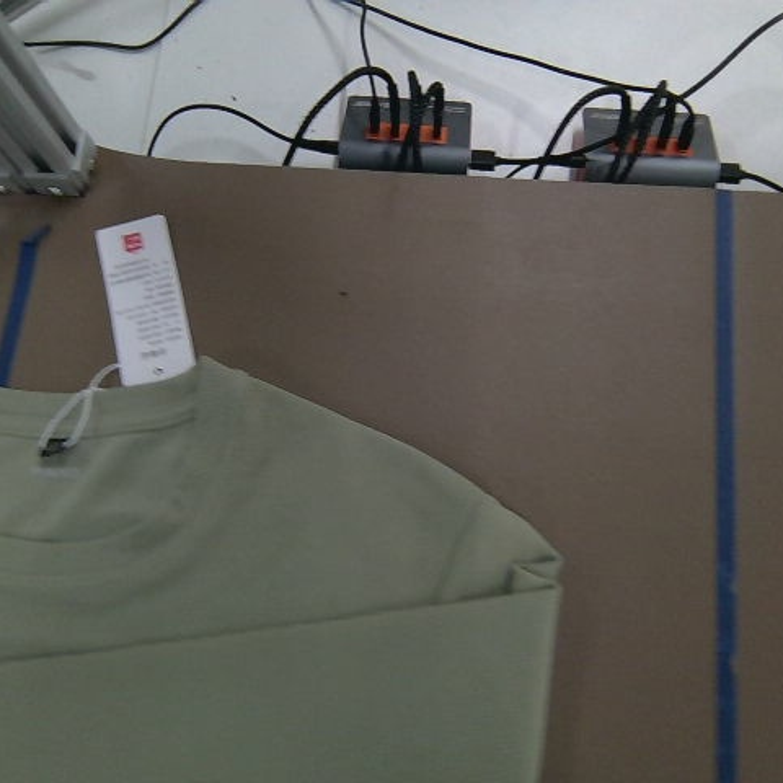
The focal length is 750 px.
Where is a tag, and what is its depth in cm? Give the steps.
Position in the image: (137, 261)
Edges: (109, 307), (181, 292)
Size in pixels = √((181 - 109)² + (307 - 292)²) = 74 px
True size ≈ 4.1 cm
Distance from the camera = focal length · true size / size in pixels = 750 · 4.1 / 74 = 41.6 cm
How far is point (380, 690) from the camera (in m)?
0.37
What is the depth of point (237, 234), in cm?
43.9
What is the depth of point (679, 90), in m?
0.57
